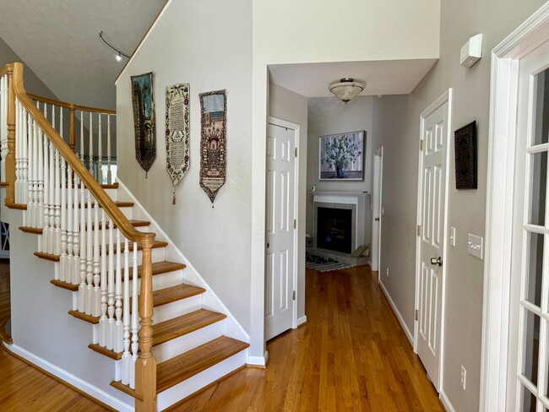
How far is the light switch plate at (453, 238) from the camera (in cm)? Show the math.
Edges: (452, 227), (452, 246)
True size: about 11.8 cm
Apparent size = 246 - 227 = 19 px
Focal length: about 330 px
Distance = focal length * true size / apparent size = 330 * 11.8 / 19 = 204.9 cm
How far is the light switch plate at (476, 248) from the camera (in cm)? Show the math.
Edges: (475, 234), (475, 257)
True size: about 11.5 cm
Apparent size = 257 - 234 = 23 px
Distance = focal length * true size / apparent size = 330 * 11.5 / 23 = 165.0 cm
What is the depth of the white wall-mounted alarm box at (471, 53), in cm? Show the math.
Edges: (471, 36), (470, 67)
True size: about 15.7 cm
Apparent size = sqrt((471 - 470)^2 + (67 - 36)^2) = 31 px
Distance = focal length * true size / apparent size = 330 * 15.7 / 31 = 167.1 cm
